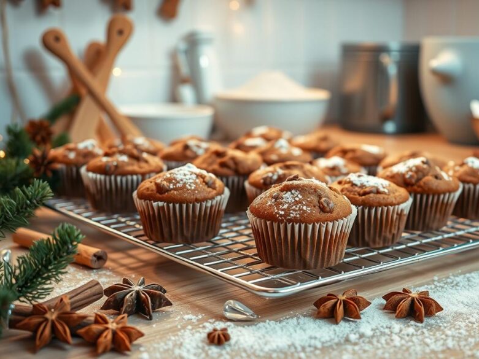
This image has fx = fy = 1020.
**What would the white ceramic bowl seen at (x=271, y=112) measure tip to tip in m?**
about 0.19m

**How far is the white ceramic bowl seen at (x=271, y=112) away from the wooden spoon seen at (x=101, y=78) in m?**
about 0.30m

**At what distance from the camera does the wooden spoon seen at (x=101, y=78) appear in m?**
about 1.67m

